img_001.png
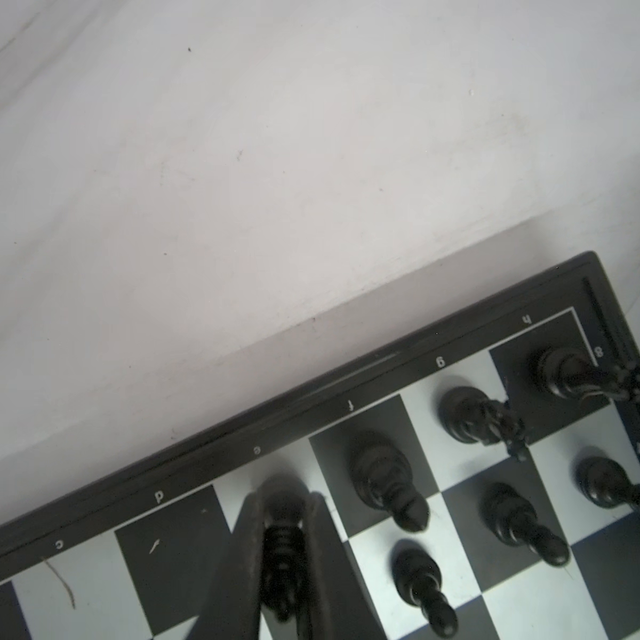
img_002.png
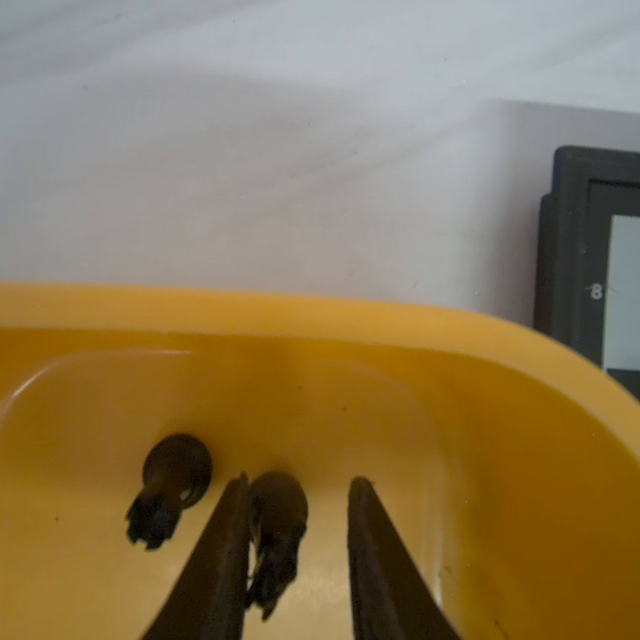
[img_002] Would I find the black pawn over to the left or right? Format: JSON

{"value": "left"}

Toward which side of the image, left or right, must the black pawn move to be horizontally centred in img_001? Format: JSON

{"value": "left"}

